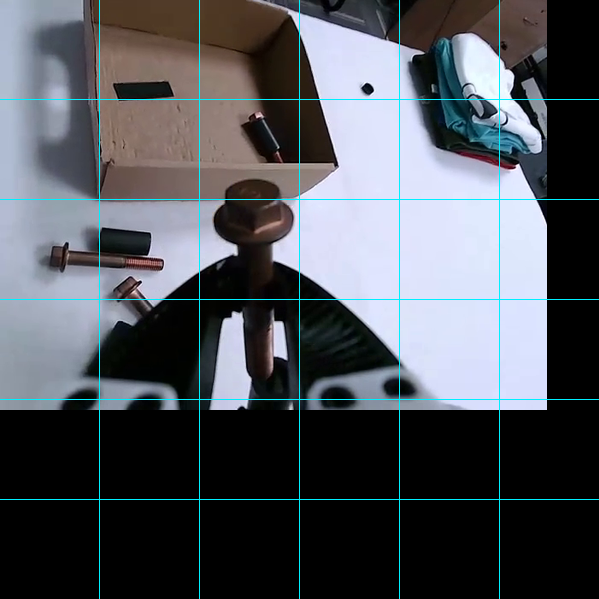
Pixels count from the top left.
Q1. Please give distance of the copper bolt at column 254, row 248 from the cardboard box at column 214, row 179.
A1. Approx. 187 millimetres

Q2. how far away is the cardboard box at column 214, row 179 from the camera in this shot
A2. Approx. 293 millimetres

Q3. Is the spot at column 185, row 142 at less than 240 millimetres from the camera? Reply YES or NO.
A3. NO

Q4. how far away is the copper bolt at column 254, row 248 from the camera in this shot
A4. Approx. 113 millimetres

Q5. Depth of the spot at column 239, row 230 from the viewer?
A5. Approx. 110 millimetres

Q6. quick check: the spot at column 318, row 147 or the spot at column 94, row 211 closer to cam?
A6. The spot at column 94, row 211

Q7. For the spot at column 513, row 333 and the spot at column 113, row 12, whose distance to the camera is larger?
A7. The spot at column 513, row 333

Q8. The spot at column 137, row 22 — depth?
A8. Approx. 358 millimetres

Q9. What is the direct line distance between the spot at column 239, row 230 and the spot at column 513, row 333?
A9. Approx. 479 millimetres

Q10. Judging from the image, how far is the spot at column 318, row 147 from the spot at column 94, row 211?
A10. Approx. 199 millimetres

